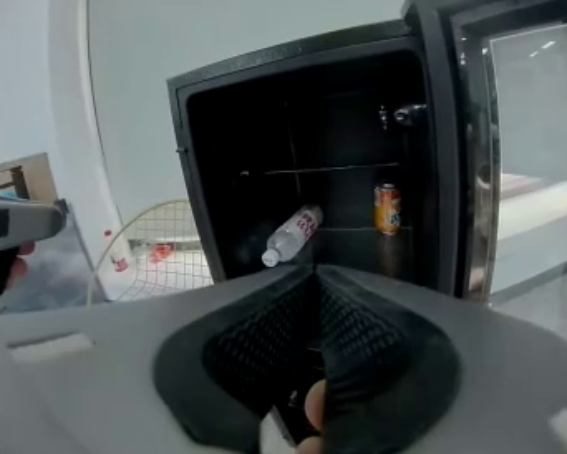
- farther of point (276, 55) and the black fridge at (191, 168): the black fridge at (191, 168)
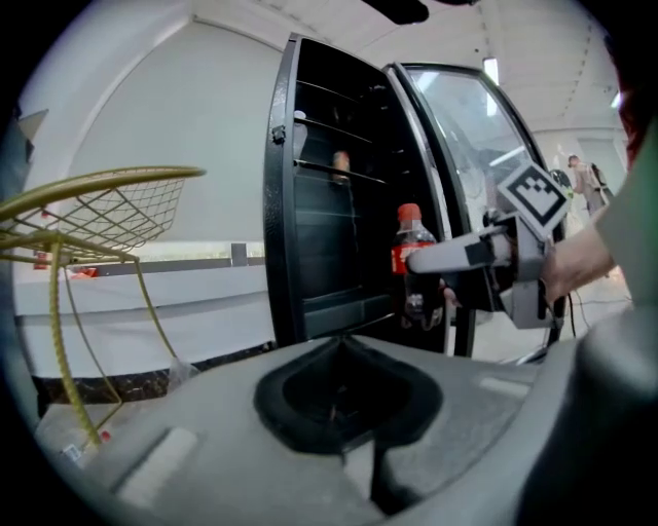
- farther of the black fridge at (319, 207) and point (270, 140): the black fridge at (319, 207)
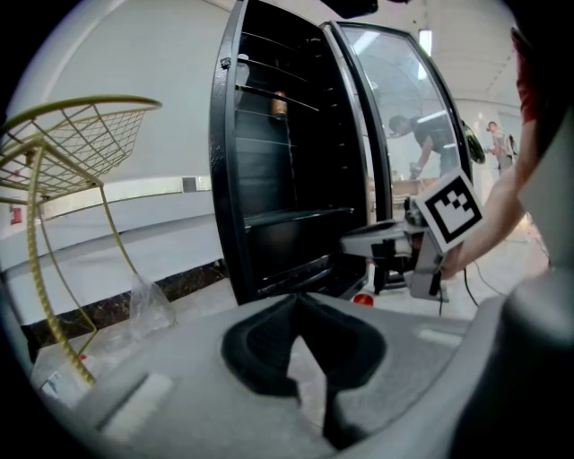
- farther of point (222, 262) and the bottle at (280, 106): point (222, 262)
